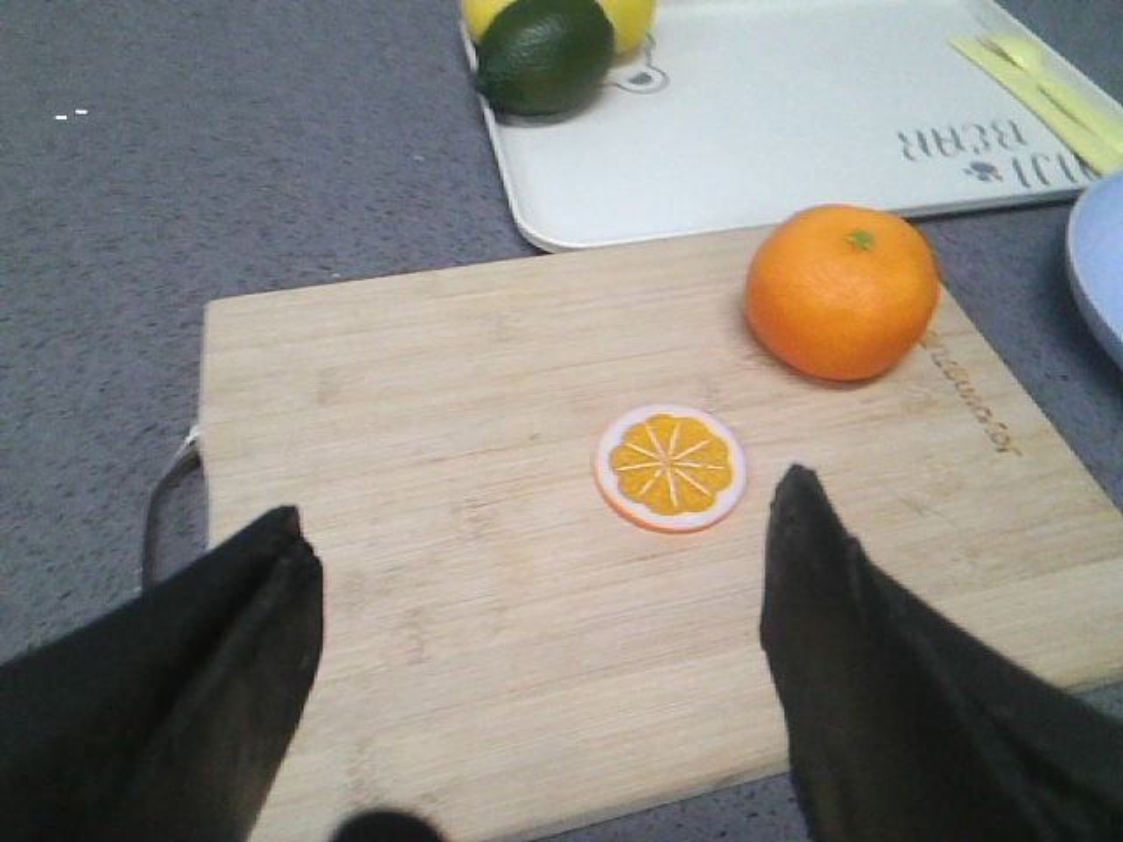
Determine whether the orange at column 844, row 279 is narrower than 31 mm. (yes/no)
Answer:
no
